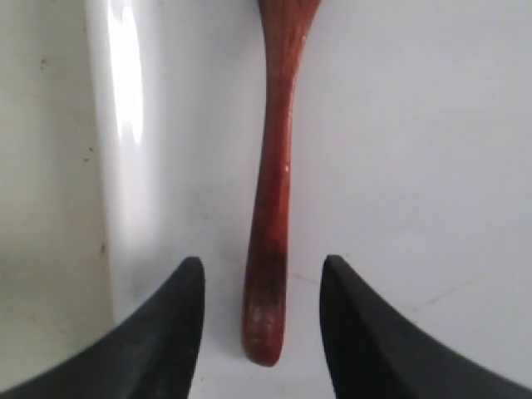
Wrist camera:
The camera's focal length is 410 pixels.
State the gripper-frame displacement from the fingertips to the wooden spoon at <287, 18>. [centimetres] Return JSON. Use signs: + is right and down and forward. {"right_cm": 0.7, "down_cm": -7.4, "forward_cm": 2.6}
